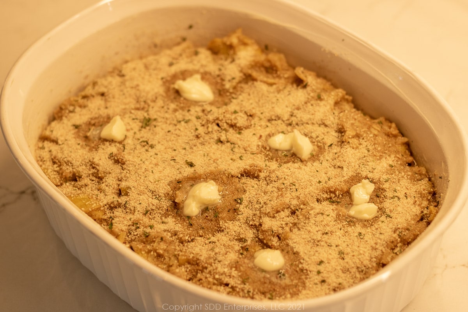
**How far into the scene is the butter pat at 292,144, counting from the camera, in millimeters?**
Close to 427 mm.

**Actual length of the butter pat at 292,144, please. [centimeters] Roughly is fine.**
around 3 cm

